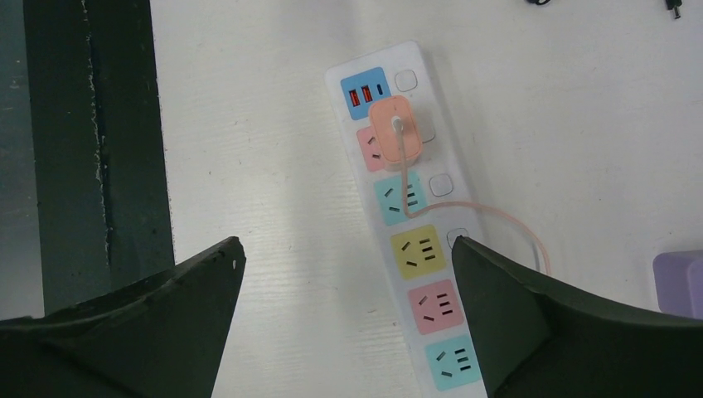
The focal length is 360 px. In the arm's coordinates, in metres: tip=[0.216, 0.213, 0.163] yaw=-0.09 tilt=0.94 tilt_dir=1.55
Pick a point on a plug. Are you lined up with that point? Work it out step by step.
Plug: at (391, 116)
Where the gripper would land if lowered straight down: (368, 233)
Offset right in the image ≈ 0.018 m
Offset up in the image ≈ 0.076 m
Image right, in the arm's axes = (cos(yaw), sin(yaw)) = (cos(-0.09), sin(-0.09)) = (0.996, -0.090)
Image up, in the arm's axes = (-sin(yaw), cos(yaw)) = (0.090, 0.996)
Move = offset right · image right + offset up · image up = 0.018 · (0.996, -0.090) + 0.076 · (0.090, 0.996) = (0.025, 0.074) m
Goal = tip + move = (0.216, 0.213) + (0.025, 0.074) = (0.241, 0.287) m
Length of the move = √(0.025² + 0.074²) = 0.078 m
Lined up (within 0.02 m)? 0.078 ≥ 0.02, so no
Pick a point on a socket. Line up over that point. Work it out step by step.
Socket: at (416, 245)
Where the gripper would land if lowered straight down: (368, 233)
Offset right in the image ≈ 0.037 m
Offset up in the image ≈ -0.007 m
Image right, in the arm's axes = (cos(yaw), sin(yaw)) = (cos(-0.09), sin(-0.09)) = (0.996, -0.090)
Image up, in the arm's axes = (-sin(yaw), cos(yaw)) = (0.090, 0.996)
Move = offset right · image right + offset up · image up = 0.037 · (0.996, -0.090) + (-0.007) · (0.090, 0.996) = (0.036, -0.010) m
Goal = tip + move = (0.216, 0.213) + (0.036, -0.010) = (0.252, 0.203) m
Length of the move = √(0.036² + (-0.010)²) = 0.037 m
Lined up before moving (within 0.02 m)? 0.037 ≥ 0.02, so no
